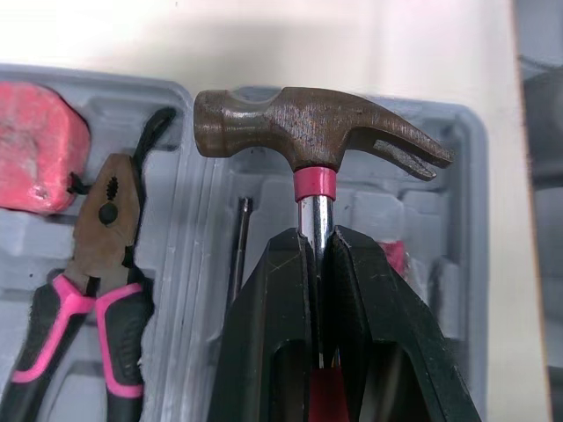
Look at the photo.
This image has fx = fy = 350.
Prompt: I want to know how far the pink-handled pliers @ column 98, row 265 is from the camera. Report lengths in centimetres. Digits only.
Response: 14.6

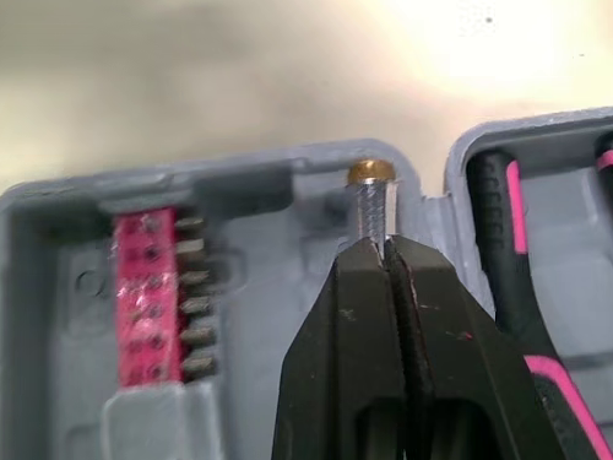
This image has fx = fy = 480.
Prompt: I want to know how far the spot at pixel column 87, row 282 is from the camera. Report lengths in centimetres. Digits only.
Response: 14.7

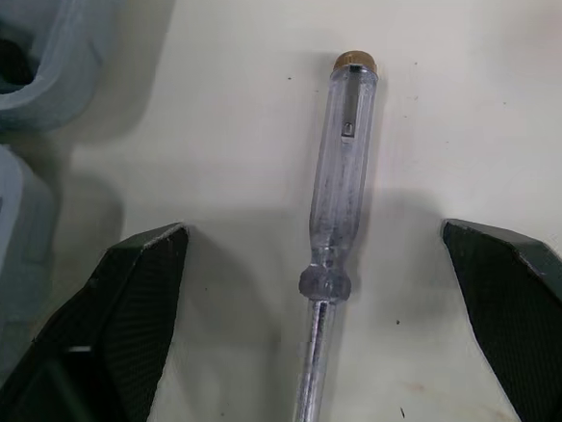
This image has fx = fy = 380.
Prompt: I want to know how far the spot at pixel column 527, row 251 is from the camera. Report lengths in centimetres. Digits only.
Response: 7.0

